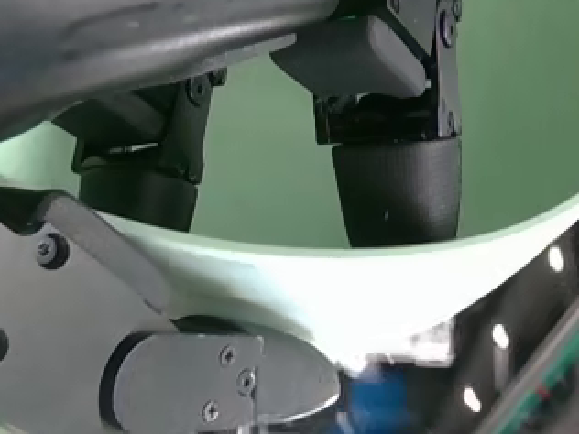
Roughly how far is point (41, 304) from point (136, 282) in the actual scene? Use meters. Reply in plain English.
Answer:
The vector from point (41, 304) to point (136, 282) has a length of 0.018 m.
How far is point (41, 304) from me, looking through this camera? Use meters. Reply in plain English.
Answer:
Seen from the camera, point (41, 304) lies at a depth of 0.089 m.
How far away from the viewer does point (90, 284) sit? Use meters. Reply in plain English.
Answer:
The depth of point (90, 284) is 0.094 m.
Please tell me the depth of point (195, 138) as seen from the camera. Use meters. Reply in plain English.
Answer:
Point (195, 138) lies at roughly 0.149 m from the camera.
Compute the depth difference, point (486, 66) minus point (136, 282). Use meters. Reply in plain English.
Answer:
Relative to point (136, 282), point (486, 66) is further back by 0.109 m.
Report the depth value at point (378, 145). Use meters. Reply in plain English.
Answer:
The camera is separated from point (378, 145) by 0.140 m.
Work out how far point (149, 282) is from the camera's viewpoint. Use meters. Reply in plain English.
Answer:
Looking through the camera, point (149, 282) is about 0.107 m away.
